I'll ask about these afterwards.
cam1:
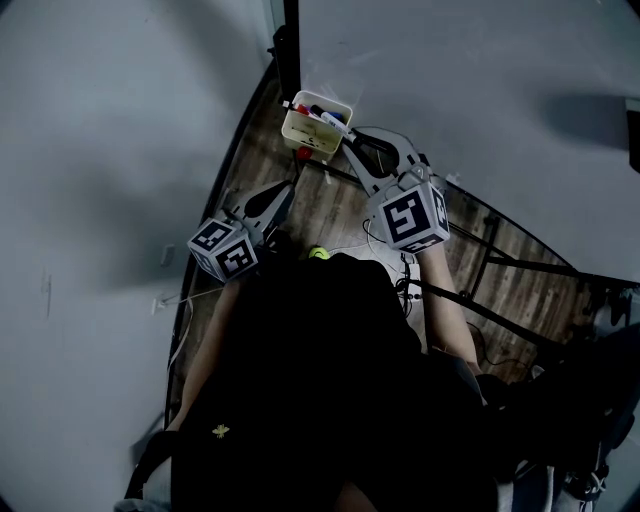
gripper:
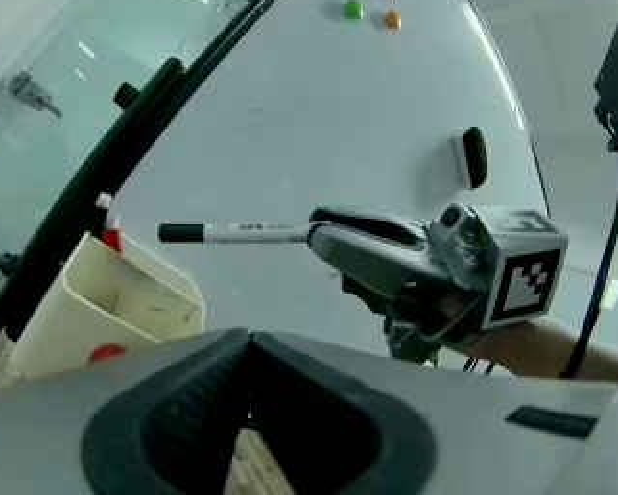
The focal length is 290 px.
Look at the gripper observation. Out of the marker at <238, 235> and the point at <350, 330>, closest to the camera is the marker at <238, 235>.
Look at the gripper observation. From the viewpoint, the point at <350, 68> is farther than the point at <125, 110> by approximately 129 millimeters.
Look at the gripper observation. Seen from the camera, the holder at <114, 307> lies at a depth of 206 millimeters.
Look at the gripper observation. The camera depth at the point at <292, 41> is 276 millimeters.
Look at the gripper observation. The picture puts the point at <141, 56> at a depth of 985 millimeters.
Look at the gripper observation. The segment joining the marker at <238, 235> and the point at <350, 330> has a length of 290 millimeters.
